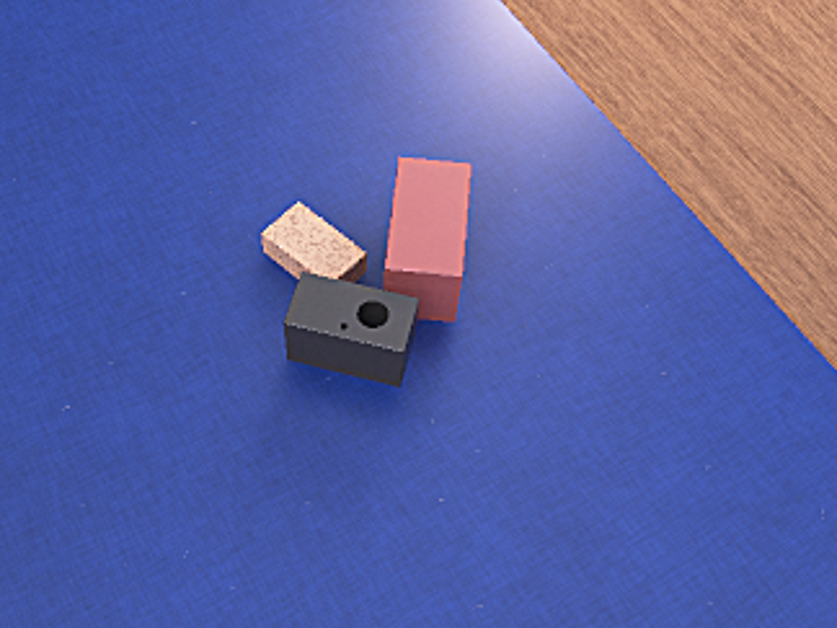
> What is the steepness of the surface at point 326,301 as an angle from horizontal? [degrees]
0
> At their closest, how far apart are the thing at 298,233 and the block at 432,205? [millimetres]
18
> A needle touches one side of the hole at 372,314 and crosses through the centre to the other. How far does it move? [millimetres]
24
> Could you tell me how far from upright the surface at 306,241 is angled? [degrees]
90
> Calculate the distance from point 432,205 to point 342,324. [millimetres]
125
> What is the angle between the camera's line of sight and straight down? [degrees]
31
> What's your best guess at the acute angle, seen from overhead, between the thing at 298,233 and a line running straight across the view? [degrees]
41
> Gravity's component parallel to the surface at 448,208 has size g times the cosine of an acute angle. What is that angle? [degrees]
90
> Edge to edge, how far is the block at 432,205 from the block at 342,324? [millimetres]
12
